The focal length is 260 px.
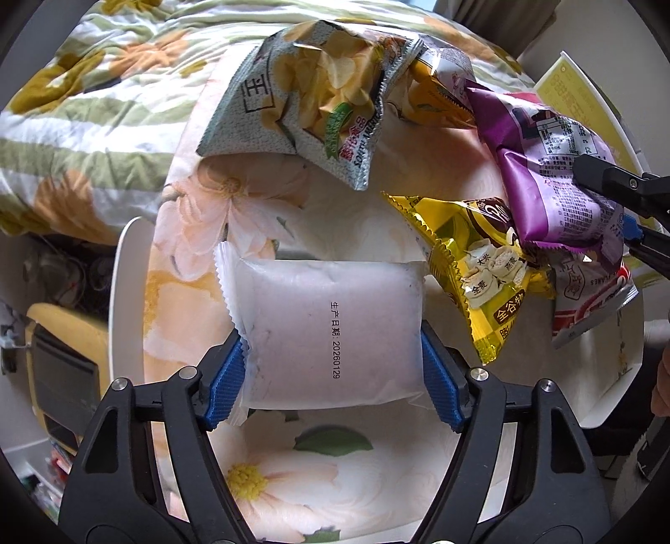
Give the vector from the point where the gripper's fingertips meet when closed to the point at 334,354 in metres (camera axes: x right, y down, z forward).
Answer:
(0.000, 0.003, -0.034)

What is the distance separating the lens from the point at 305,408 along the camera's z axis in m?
0.10

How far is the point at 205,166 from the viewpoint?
146 mm

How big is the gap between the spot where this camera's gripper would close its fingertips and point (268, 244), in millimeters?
57

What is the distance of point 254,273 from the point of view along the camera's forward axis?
0.10 m

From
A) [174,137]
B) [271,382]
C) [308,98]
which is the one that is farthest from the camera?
[174,137]

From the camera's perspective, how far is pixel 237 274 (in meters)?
0.10

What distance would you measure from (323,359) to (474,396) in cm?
5.8

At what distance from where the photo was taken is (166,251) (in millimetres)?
124

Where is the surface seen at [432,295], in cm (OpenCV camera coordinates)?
(6.1, 2.4, 15.2)

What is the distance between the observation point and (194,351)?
0.12m

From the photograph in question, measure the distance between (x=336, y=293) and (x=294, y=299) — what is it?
0.67 inches

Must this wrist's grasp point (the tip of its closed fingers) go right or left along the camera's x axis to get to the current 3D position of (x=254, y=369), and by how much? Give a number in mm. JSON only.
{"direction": "left", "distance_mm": 32}

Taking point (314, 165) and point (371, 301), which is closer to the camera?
point (371, 301)

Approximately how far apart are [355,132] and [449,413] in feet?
0.41

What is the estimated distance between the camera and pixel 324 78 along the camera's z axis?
111 millimetres

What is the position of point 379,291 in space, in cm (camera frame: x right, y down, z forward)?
(1.8, 1.4, 10.6)

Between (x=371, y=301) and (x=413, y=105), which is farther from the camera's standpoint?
(x=413, y=105)

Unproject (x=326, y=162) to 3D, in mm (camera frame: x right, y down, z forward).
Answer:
(-4, -47, 123)

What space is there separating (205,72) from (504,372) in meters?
0.69

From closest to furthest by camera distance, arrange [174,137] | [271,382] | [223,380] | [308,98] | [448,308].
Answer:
[223,380]
[271,382]
[308,98]
[448,308]
[174,137]

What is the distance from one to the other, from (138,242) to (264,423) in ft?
0.38

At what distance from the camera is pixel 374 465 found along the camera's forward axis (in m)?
0.12

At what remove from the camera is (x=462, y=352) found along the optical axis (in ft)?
0.48

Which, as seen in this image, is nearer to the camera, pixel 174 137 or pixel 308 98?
pixel 308 98

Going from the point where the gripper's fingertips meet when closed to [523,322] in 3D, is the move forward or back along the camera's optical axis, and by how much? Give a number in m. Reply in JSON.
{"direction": "forward", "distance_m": 0.031}

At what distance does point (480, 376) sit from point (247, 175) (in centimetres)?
16.1
